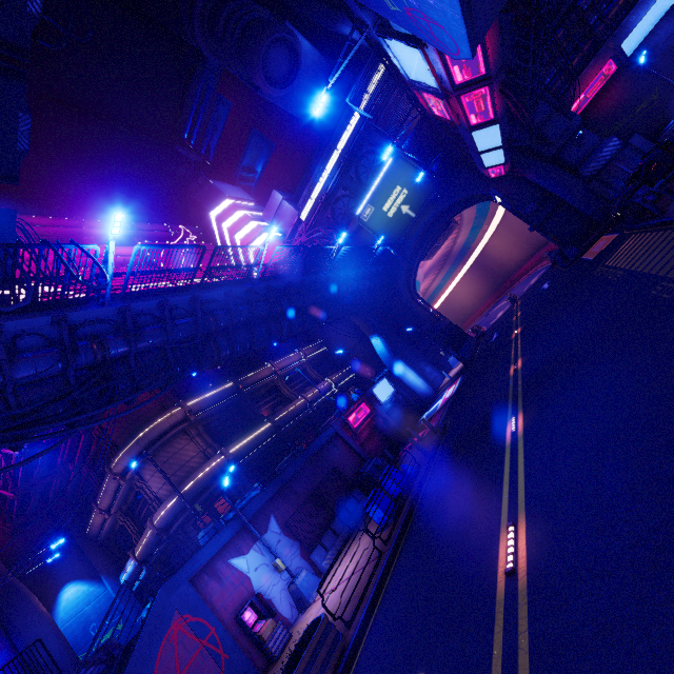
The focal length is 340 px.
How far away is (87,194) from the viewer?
206 feet

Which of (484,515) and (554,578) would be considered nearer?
(554,578)

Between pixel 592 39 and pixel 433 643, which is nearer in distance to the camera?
pixel 433 643

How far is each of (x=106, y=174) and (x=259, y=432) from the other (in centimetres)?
5489

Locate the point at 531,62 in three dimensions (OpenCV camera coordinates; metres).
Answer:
(10.50, -14.83, 18.22)

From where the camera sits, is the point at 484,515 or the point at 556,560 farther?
the point at 484,515

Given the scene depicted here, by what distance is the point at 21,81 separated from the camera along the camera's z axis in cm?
1122

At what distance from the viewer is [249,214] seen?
44750 millimetres

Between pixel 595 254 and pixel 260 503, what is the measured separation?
77.6 ft

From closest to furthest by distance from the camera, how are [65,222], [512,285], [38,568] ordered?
[38,568]
[65,222]
[512,285]

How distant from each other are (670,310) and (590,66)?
95.7 ft

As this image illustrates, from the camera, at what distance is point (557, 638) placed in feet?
14.1

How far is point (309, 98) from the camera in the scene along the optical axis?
45.0 meters

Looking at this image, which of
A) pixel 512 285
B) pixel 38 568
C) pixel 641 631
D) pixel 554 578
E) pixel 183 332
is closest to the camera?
pixel 641 631

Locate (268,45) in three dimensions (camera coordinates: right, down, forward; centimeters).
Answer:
(-672, -2835, 3281)

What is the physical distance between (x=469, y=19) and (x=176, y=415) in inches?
969

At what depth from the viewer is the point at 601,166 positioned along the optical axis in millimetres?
25328

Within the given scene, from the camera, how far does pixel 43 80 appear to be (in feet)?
157

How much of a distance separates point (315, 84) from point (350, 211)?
1916 centimetres

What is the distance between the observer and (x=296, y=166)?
161 feet

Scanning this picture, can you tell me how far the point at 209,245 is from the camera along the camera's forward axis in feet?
137

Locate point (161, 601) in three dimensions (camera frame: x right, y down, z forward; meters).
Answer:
(-6.11, 9.23, 11.75)

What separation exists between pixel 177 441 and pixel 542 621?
76.8ft
